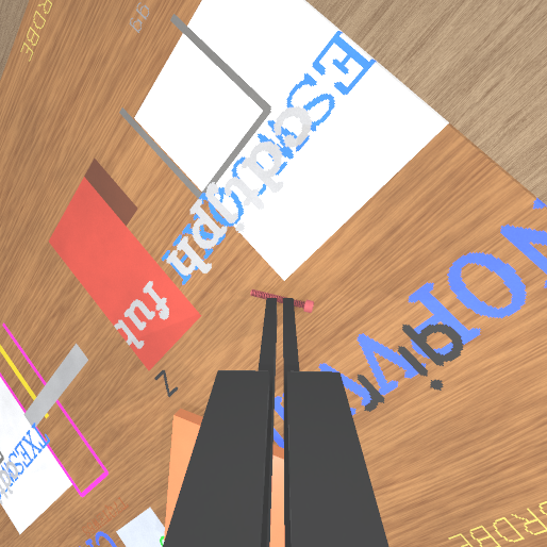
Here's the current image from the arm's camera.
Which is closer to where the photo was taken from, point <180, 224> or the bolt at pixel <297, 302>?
the bolt at pixel <297, 302>
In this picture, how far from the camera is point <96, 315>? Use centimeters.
15.6 centimetres
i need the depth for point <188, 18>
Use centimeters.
11.9 centimetres
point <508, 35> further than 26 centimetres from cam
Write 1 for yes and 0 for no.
1
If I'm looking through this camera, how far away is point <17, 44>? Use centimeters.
15.7 centimetres
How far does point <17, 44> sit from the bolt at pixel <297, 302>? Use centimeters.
26.3 centimetres
